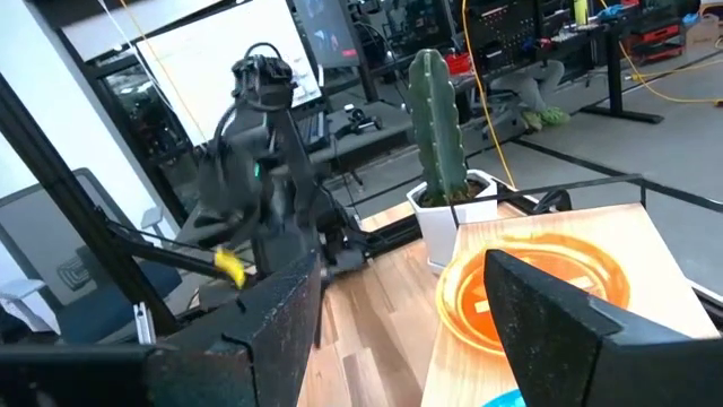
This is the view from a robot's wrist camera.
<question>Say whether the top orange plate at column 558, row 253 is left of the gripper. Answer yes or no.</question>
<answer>No.</answer>
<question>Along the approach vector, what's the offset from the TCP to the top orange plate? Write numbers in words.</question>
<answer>Twenty-two centimetres.</answer>
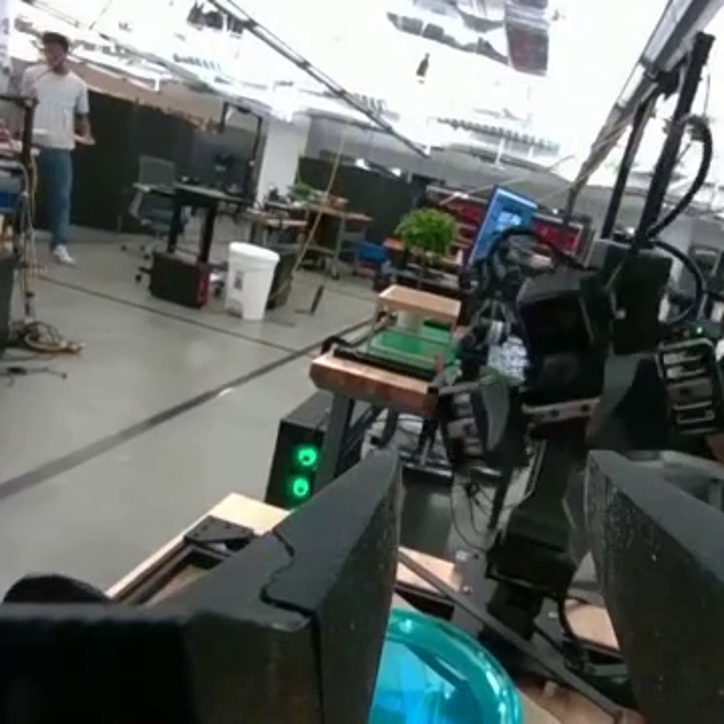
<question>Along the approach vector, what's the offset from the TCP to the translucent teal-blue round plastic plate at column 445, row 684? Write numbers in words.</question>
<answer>Twenty-three centimetres.</answer>
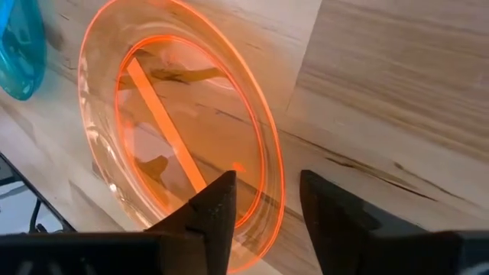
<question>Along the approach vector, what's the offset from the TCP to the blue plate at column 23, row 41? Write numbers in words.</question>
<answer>Twelve centimetres.</answer>
